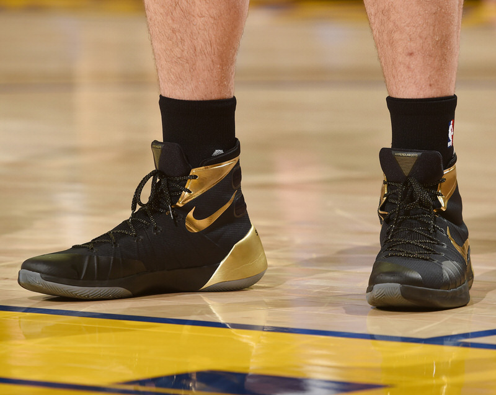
What is the true 3D distance from the black crew sock at (199, 126) to the shoe tongue at (411, 165)?

0.29 m

Verify: width of the black crew sock at (199, 126) > 0.2 m? True or false?

false

How much length does the black and gold sneaker at (165, 238) have?

0.31 m

Length of the rubber outsole at (162, 281)?

0.33 m

From where this photo was taken, how far away is the gray outsole at (111, 291)?

1.78 m

